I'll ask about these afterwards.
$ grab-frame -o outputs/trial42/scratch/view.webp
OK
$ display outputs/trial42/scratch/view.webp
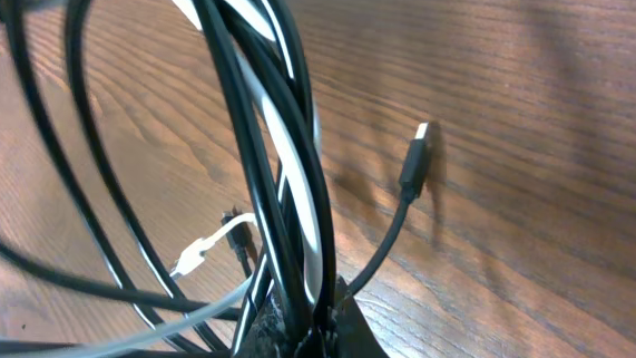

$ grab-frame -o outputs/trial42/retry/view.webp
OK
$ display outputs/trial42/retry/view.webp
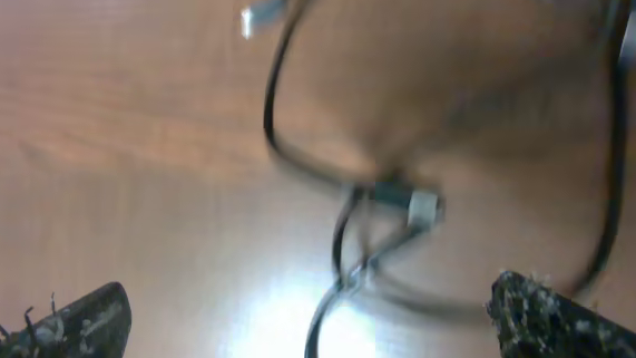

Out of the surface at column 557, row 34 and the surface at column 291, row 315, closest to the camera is the surface at column 557, row 34.
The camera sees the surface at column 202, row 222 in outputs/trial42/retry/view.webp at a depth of 22.4 centimetres.
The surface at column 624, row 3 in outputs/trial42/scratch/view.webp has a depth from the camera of 17.5 centimetres.
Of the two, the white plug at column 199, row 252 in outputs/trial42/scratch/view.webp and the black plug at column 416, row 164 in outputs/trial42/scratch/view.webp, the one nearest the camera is the black plug.
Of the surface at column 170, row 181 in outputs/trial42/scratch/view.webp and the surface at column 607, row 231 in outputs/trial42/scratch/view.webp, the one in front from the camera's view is the surface at column 607, row 231 in outputs/trial42/scratch/view.webp.
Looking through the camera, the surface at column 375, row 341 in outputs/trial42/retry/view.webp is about 19.5 centimetres away.
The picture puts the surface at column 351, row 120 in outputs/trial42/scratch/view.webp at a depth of 22.1 centimetres.
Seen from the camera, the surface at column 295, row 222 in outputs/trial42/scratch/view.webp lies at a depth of 8.3 centimetres.
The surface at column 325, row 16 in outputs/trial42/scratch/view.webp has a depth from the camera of 24.8 centimetres.
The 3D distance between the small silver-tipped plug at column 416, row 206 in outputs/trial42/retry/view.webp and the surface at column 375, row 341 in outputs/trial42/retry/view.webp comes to 7.6 centimetres.
